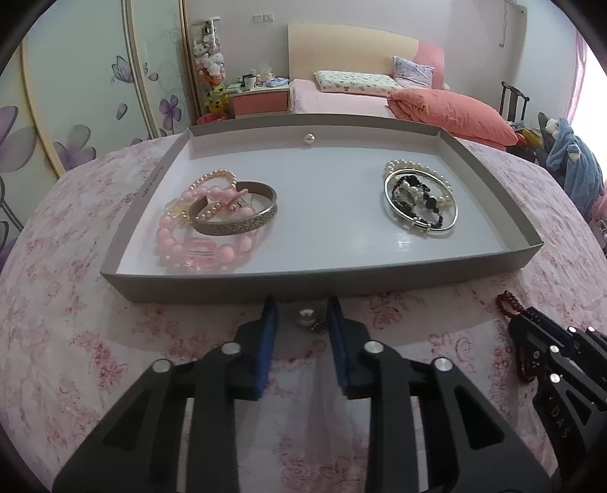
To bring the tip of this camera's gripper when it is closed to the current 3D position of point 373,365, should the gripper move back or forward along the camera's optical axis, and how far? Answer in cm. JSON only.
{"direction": "back", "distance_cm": 6.3}

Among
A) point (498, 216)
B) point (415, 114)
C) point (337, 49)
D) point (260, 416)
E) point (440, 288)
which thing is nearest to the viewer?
point (260, 416)

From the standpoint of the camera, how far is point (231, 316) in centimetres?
12.4

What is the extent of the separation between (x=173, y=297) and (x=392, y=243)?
0.145 m

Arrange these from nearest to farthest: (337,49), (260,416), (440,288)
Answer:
(260,416) → (440,288) → (337,49)

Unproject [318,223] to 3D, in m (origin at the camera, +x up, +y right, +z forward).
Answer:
(0.017, 0.012, 0.167)

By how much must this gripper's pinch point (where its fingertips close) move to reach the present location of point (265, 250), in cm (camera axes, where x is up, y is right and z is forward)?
(3.3, -2.4, 2.1)

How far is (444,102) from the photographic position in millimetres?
825

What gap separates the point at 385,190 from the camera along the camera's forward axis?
0.591ft

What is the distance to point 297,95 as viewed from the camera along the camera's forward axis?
132.7 centimetres

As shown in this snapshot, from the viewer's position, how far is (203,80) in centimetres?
144.5

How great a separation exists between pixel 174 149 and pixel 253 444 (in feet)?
0.835

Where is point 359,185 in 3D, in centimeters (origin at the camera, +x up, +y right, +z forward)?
(5.5, 5.0, 19.6)

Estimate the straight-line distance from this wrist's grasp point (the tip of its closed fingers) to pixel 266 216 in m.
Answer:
0.063

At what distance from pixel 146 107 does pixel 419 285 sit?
1.594 metres

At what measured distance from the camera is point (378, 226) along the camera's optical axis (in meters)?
0.165

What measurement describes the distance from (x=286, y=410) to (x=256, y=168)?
0.202 meters

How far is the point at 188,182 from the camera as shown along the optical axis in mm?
203

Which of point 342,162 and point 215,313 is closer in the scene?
point 215,313

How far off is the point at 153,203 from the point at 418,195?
0.741 feet

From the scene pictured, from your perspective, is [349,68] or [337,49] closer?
[337,49]

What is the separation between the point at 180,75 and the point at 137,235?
1990 mm

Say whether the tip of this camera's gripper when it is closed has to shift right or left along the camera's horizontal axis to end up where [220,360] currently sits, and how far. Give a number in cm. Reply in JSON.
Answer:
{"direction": "left", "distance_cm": 2.8}

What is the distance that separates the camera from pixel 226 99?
5.084 ft

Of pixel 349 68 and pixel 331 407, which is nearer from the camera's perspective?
pixel 331 407

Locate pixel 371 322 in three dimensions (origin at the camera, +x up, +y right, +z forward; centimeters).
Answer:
(-4.2, 3.8, 12.1)

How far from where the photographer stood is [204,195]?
174mm
